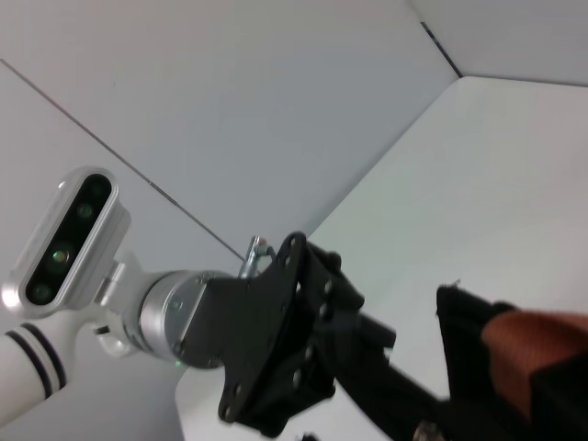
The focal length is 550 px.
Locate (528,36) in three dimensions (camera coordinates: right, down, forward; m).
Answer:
(0.249, -0.203, 0.612)

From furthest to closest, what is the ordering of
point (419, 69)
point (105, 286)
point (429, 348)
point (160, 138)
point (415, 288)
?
1. point (419, 69)
2. point (160, 138)
3. point (415, 288)
4. point (429, 348)
5. point (105, 286)

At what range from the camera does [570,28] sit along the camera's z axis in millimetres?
549

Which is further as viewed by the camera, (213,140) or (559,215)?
(213,140)

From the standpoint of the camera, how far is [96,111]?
25.87 inches

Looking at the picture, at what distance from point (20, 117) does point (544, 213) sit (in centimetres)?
56.1

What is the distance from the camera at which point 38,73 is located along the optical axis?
0.623 m

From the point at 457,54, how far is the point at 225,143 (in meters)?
0.340

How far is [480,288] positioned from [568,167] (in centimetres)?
14.7

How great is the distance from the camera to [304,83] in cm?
74.1

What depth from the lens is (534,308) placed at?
1.512ft

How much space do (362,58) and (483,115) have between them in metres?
0.181

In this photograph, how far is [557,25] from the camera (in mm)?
561

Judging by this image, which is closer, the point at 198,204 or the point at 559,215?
the point at 559,215

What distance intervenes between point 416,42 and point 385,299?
0.388m

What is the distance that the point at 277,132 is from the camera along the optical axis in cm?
74.8

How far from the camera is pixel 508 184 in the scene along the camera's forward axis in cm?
57.9

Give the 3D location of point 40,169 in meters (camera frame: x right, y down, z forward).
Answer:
(-0.303, -0.061, 0.655)

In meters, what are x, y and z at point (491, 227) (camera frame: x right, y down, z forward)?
(0.190, 0.005, 0.554)

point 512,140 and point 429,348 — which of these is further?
point 512,140

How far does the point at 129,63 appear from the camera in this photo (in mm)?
654

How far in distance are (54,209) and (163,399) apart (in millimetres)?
574

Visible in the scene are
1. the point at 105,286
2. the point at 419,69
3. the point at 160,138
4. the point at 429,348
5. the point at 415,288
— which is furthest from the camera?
the point at 419,69
